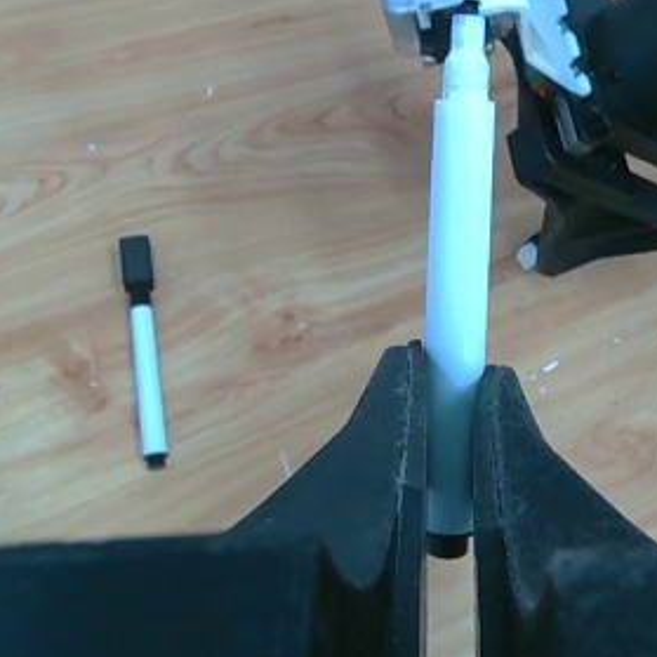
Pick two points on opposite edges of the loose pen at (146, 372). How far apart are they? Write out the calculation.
Real size ≈ 10.3 cm
Edges: (133, 235), (156, 467)
Size in the image = √((156 - 133)² + (467 - 235)²) = 233 px
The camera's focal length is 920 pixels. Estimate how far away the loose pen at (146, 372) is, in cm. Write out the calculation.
Distance from the camera = focal length · real size / size in the image = 920 · 10.3 / 233 = 40.7 cm
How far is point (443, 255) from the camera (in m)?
0.134
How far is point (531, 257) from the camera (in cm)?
45.5
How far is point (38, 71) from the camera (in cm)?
45.0
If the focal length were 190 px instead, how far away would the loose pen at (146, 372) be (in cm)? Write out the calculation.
Distance from the camera = focal length · real size / size in the image = 190 · 10.3 / 233 = 8.4 cm
